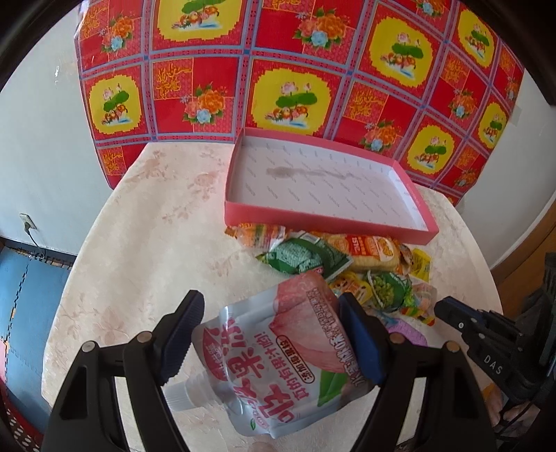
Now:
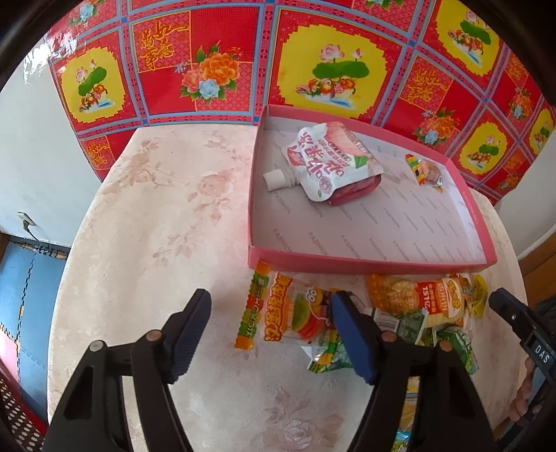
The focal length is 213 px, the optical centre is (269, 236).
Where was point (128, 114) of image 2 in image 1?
[141, 131]
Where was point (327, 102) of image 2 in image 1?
[287, 124]
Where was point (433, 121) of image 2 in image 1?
[376, 131]
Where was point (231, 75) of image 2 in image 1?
[219, 107]
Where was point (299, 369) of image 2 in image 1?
[257, 286]
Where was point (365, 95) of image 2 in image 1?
[315, 117]
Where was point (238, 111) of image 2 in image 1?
[224, 133]
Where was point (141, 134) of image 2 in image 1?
[152, 146]
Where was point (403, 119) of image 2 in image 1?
[349, 133]
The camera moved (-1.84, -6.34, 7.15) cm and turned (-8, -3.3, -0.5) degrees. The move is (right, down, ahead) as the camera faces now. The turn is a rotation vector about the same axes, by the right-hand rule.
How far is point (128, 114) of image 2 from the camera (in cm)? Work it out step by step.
Same point in image 1: (141, 131)
Lens distortion: too large to triangulate
Depth by eye ≈ 19.6 cm
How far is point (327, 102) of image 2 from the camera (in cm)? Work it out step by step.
Same point in image 1: (287, 124)
Lens distortion: too large to triangulate
Depth by eye ≈ 19.9 cm
